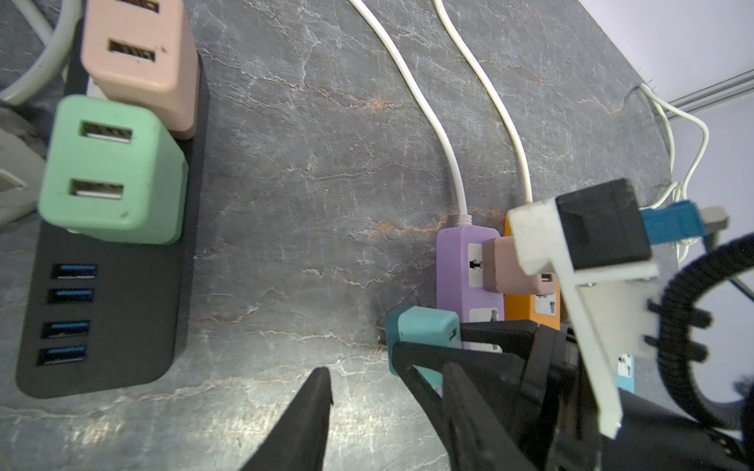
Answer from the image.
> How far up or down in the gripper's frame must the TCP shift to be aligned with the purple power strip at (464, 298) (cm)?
Down by 5.1 cm
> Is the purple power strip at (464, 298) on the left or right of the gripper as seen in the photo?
Right
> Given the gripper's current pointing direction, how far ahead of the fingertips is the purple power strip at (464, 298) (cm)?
10.4 cm
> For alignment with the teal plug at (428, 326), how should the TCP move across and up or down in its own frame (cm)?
Right by 3.0 cm, down by 3.6 cm
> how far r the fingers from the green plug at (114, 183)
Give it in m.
0.108 m
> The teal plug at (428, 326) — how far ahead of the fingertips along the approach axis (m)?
0.061 m
